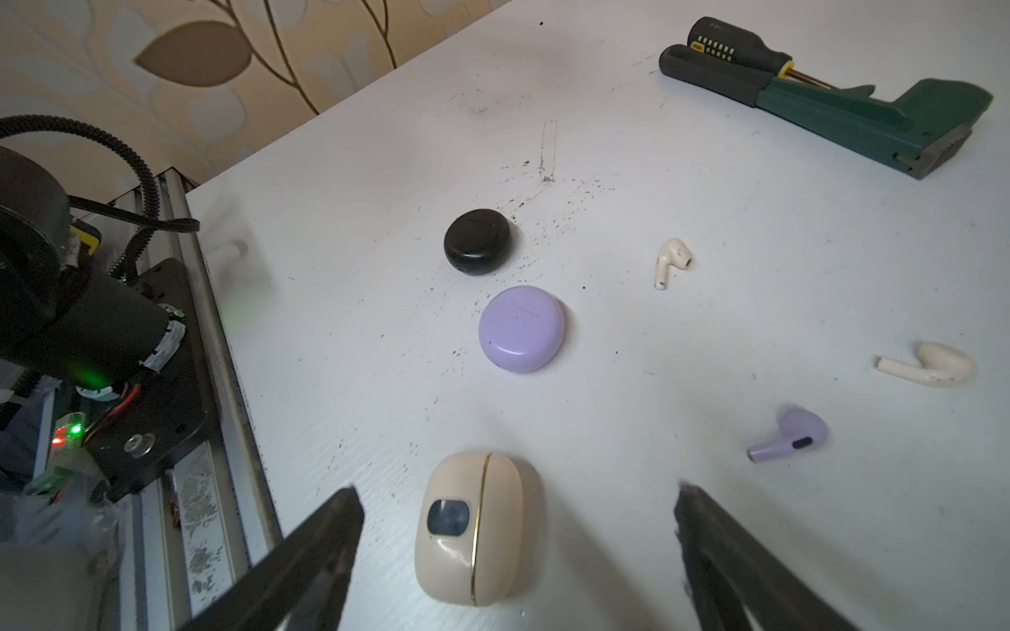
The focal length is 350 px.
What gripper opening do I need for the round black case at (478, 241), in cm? In reality, the round black case at (478, 241) is 4.8 cm wide.
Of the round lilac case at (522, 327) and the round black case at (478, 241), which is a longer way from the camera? From the camera's viewpoint, the farther of the round lilac case at (522, 327) and the round black case at (478, 241) is the round black case.
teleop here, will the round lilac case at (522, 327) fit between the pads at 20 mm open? no
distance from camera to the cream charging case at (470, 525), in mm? The estimated depth of the cream charging case at (470, 525) from the camera is 141 mm.
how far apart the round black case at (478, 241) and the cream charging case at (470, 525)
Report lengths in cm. As the crow flies, the round black case at (478, 241) to the cream charging case at (470, 525) is 15.9 cm.
